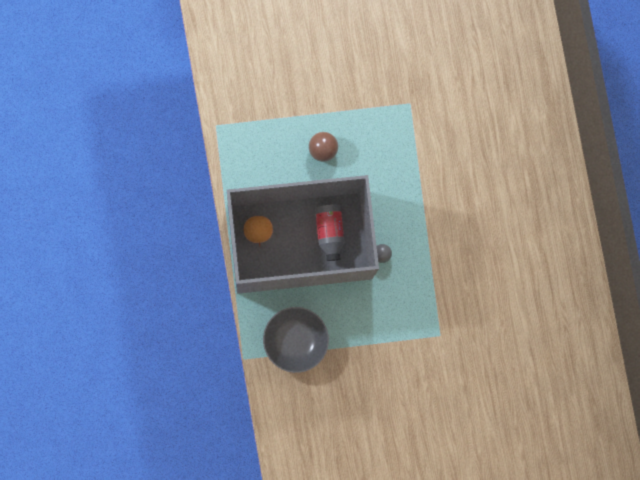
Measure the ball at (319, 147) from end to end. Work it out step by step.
True span ≈ 6.6 cm
Edge pixels: (308, 147), (338, 147)
Span in the image = 338 − 308 = 30 px
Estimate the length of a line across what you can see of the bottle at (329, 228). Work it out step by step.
True span ≈ 12.2 cm
Edge pixels: (327, 205), (333, 260)
Span in the image = √((333 − 327)² + (260 − 205)²) = 55 px
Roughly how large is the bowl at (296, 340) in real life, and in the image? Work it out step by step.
True span ≈ 14.1 cm
Edge pixels: (296, 307), (296, 372)
Span in the image = 372 − 307 = 65 px
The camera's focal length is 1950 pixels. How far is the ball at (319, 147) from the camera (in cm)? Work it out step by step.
Distance = focal length × true span ÷ span in the image = 1950 × 6.6 ÷ 30 = 429.0 cm
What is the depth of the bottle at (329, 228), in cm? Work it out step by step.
Distance = focal length × true span ÷ span in the image = 1950 × 12.2 ÷ 55 = 432.5 cm
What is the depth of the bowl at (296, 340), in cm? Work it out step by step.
Distance = focal length × true span ÷ span in the image = 1950 × 14.1 ÷ 65 = 423.0 cm
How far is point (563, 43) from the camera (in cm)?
435.6
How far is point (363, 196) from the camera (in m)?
4.21
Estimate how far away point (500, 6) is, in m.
4.38
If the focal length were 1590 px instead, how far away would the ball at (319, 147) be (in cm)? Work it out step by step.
Distance = focal length × true span ÷ span in the image = 1590 × 6.6 ÷ 30 = 349.8 cm
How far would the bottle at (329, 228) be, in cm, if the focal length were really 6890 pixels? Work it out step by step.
Distance = focal length × true span ÷ span in the image = 6890 × 12.2 ÷ 55 = 1528.3 cm
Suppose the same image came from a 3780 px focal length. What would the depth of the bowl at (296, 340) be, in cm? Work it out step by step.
Distance = focal length × true span ÷ span in the image = 3780 × 14.1 ÷ 65 = 820.0 cm
